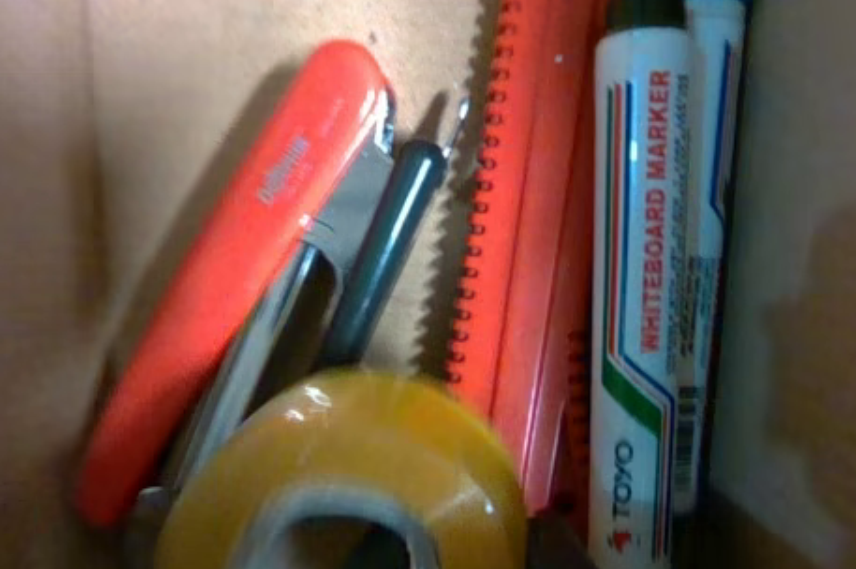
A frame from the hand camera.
Is the marker @ (712, 32) farther from the left or right edge of the photo?
left

Seen from the reverse side of a transparent slide of this photo, which side of the yellow tape roll @ (364, 450) is the marker @ (712, 32) on: right or left?
left

